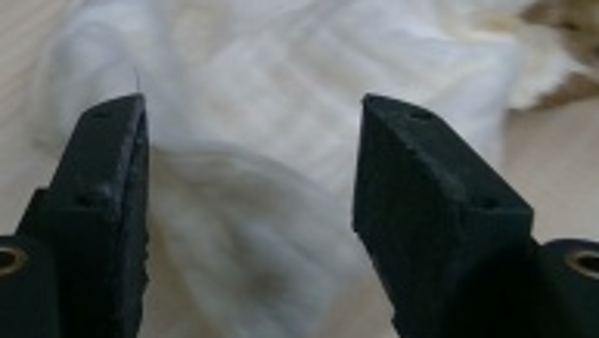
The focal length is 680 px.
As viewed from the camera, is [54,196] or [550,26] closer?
[54,196]

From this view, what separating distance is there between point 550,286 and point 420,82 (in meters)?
0.11

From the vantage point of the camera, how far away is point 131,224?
3.27 inches

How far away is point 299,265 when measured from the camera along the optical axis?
0.485 ft

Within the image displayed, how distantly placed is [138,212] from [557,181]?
0.14m

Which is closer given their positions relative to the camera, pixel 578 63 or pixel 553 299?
pixel 553 299

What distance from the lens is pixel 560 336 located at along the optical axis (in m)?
0.07

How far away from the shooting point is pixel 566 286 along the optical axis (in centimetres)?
7.2

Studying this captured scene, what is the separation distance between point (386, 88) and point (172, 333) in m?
0.08

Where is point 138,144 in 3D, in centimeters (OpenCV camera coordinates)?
(-2.3, -0.4, 9.5)

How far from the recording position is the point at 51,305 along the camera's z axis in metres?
0.06

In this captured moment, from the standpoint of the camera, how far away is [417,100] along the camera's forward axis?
0.17 m

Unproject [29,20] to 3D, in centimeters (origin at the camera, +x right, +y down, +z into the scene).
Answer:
(-8.6, -4.7, 20.2)

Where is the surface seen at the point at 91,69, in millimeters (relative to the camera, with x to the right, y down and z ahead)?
(-49, -23, 152)

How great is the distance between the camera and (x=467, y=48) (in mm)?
176

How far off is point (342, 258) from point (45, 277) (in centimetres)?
9.3

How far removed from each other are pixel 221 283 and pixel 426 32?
0.271 ft

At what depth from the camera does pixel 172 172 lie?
138mm

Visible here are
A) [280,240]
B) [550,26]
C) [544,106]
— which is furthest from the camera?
[544,106]

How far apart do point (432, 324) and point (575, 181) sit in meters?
0.13

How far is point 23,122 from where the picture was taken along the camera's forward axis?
188 millimetres

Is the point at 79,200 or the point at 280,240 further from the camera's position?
the point at 280,240

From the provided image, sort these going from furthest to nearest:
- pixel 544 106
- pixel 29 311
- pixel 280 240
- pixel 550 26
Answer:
pixel 544 106, pixel 550 26, pixel 280 240, pixel 29 311
